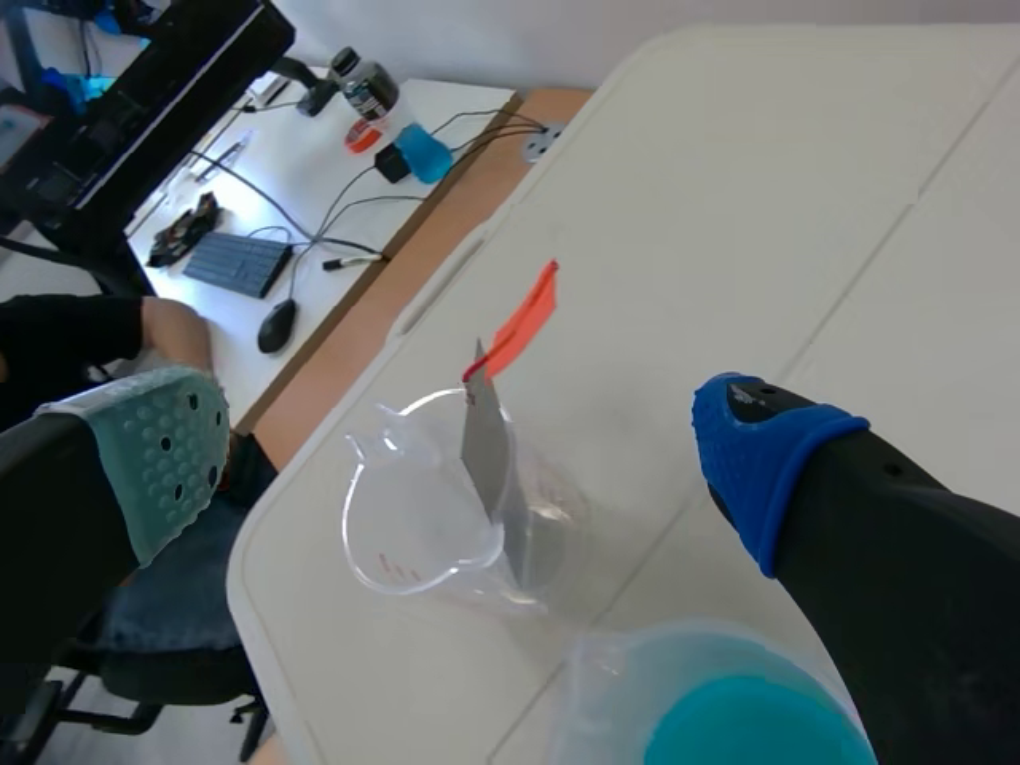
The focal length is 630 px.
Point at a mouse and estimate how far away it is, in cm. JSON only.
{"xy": [278, 325], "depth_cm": 100.9}
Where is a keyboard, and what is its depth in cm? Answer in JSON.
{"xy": [239, 263], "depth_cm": 123.4}
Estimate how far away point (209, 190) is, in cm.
158.9
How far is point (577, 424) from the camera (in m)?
0.35
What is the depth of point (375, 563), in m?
0.28
